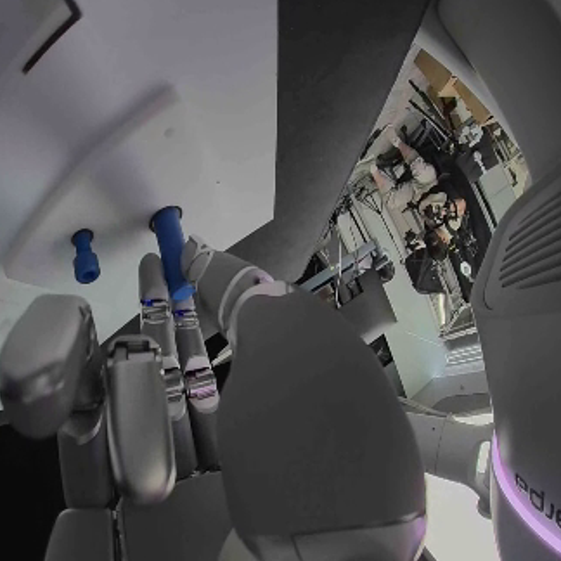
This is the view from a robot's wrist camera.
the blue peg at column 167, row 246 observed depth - 11.5 centimetres
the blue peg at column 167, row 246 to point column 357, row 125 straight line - 18.1 centimetres
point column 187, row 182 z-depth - 12.7 centimetres
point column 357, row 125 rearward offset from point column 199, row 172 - 6.7 centimetres
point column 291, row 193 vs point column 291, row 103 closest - Point column 291, row 103
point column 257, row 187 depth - 18.5 centimetres
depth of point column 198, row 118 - 10.0 centimetres
